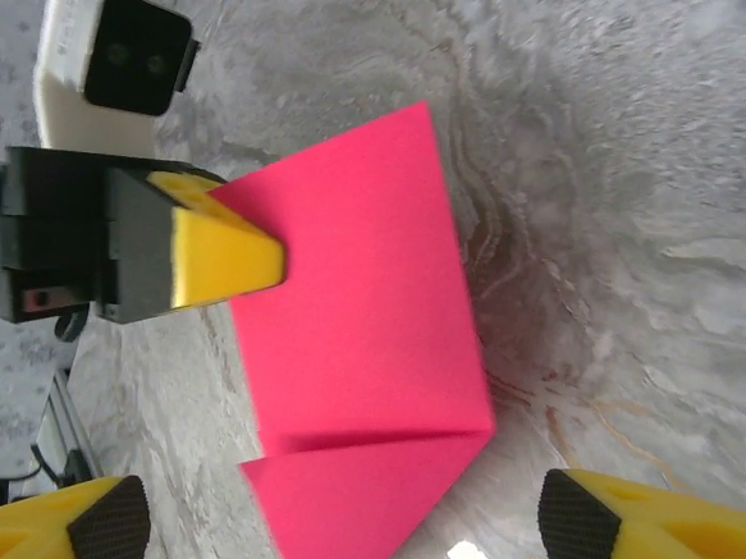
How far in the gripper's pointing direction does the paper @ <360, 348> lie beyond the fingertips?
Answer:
Around 7.6 cm
